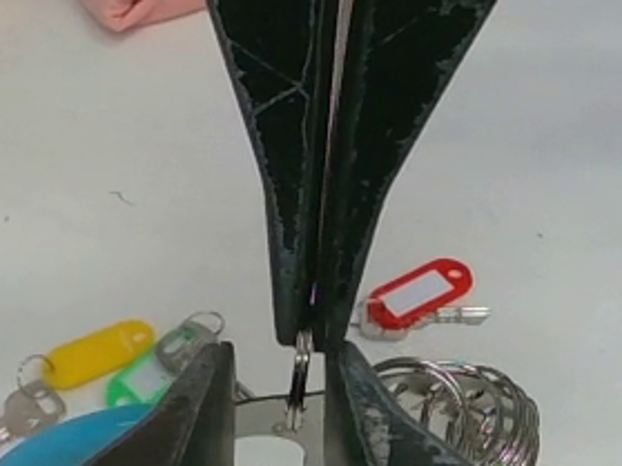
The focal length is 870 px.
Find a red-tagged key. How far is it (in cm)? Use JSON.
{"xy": [397, 304], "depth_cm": 36.0}
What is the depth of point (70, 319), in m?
0.378
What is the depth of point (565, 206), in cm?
39.3
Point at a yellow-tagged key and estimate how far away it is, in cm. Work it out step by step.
Location: (101, 353)
Edges: (43, 377), (152, 331)
Size in the image = sqrt((152 - 43)^2 + (377 - 331)^2) = 118 px
True size: about 4.8 cm
Distance from the camera = focal length * true size / size in the image = 870 * 4.8 / 118 = 35.4 cm
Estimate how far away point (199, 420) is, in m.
0.105
